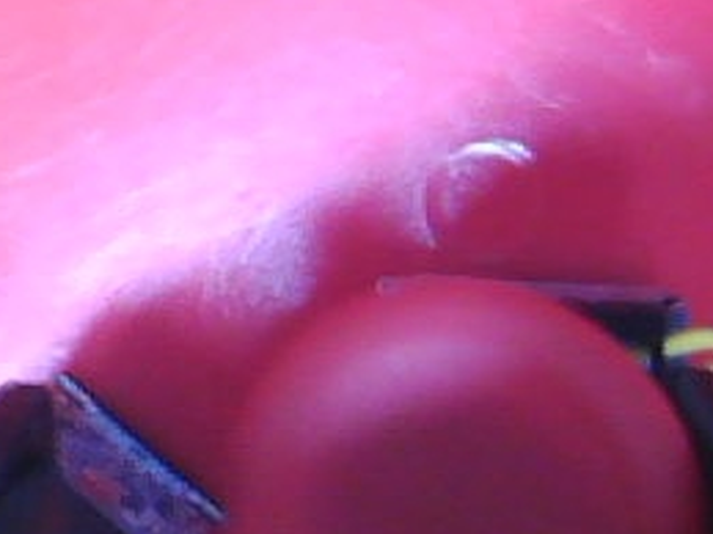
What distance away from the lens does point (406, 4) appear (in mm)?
176

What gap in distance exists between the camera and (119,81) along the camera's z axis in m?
0.185

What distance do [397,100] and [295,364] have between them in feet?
0.230

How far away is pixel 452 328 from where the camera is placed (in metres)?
0.108

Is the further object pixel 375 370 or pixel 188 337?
pixel 188 337

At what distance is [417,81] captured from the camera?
0.177 meters

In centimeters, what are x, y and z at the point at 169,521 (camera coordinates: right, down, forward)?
(-2.3, 3.1, 17.5)

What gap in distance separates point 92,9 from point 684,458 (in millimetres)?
112

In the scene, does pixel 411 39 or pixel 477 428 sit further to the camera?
pixel 411 39

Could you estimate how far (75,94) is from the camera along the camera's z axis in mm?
186

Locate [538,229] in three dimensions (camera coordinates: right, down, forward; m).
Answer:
(0.024, -0.005, 0.177)

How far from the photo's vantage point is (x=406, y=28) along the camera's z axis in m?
0.177

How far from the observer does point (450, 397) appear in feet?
0.347

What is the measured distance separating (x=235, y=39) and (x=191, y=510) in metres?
0.062

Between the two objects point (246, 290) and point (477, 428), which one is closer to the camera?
point (477, 428)

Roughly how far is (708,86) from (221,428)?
0.258 feet

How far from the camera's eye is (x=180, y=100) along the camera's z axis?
183mm

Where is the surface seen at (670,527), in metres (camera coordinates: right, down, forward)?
(0.023, 0.019, 0.104)

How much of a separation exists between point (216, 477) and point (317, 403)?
0.081 m

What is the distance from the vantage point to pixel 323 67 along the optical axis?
179mm
